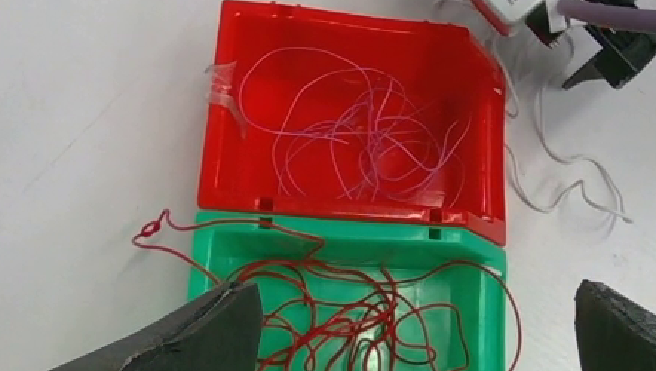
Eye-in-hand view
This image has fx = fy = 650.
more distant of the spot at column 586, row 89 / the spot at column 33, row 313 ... spot at column 586, row 89
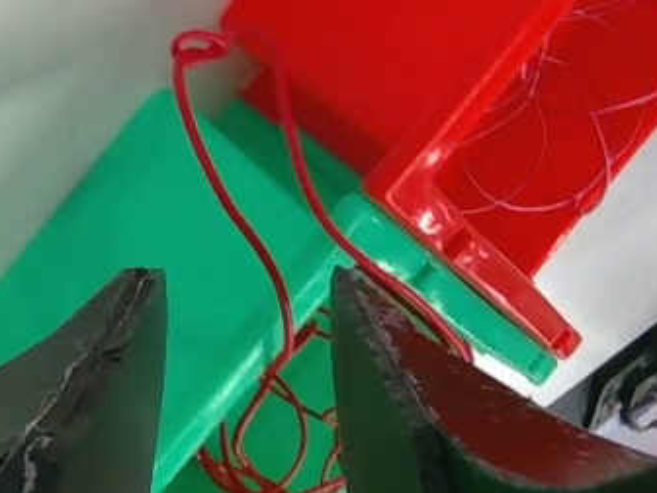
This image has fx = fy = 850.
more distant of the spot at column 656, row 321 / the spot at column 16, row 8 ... spot at column 656, row 321
